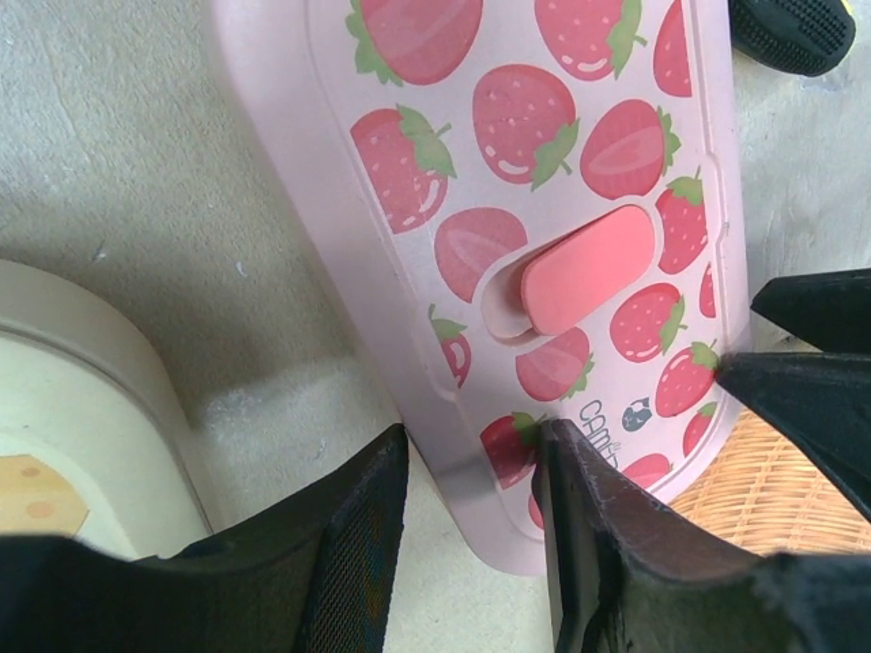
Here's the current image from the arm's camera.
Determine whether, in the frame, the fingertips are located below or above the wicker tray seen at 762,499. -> In the frame, the fingertips are above the wicker tray seen at 762,499.
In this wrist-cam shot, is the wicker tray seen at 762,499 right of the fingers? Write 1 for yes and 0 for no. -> 1
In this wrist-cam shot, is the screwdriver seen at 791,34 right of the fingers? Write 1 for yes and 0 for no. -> 1
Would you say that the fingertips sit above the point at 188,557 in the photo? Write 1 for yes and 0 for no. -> 1.
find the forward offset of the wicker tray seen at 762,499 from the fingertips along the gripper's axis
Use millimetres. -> The wicker tray seen at 762,499 is 54 millimetres ahead.
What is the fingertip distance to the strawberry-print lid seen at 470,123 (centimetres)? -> 7.5 centimetres from the fingertips.
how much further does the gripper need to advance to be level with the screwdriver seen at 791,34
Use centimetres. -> Looks like 10.1 centimetres.
